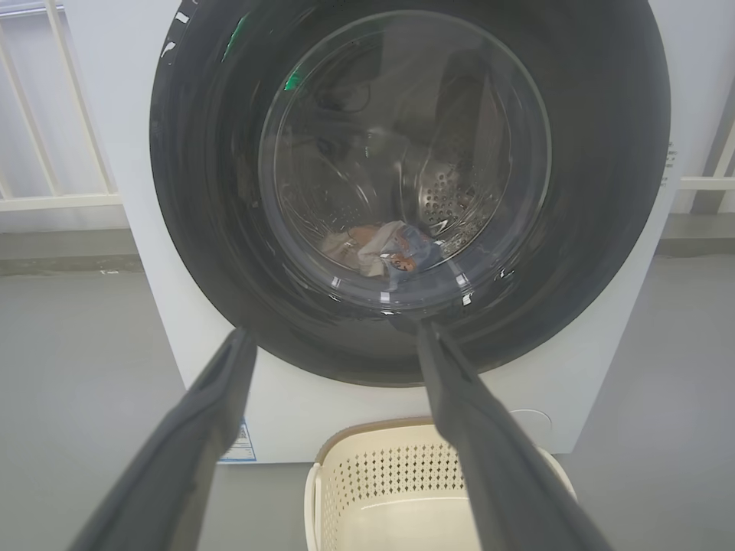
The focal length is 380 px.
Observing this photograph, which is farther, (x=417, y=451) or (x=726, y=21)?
(x=417, y=451)

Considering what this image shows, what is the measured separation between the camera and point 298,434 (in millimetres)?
590

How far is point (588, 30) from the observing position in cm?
33.5

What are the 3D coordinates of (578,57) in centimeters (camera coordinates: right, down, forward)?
(19.3, -20.0, 35.4)

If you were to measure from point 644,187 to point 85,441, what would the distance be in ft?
2.92

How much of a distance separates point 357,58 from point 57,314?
1.05 meters

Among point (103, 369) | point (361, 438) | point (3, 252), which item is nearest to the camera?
point (361, 438)

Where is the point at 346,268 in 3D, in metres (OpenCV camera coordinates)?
(-0.028, -0.008, 0.494)

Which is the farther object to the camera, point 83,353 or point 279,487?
point 83,353

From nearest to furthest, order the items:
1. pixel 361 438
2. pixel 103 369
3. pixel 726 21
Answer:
pixel 726 21 < pixel 361 438 < pixel 103 369

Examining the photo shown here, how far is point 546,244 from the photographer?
43.8 centimetres

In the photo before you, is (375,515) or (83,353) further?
(83,353)

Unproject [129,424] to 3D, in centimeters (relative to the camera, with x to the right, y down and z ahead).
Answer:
(-43.5, 27.3, 64.4)

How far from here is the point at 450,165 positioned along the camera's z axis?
45.0cm

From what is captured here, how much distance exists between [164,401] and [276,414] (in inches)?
10.98

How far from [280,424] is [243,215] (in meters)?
0.34

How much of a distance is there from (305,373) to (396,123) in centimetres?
35.3

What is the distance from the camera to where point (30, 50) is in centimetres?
95.2

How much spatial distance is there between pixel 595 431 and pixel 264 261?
701 mm

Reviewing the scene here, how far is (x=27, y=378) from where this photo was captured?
729 mm

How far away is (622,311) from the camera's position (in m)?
0.47

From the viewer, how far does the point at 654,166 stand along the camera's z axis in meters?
0.37

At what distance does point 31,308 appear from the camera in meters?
0.96
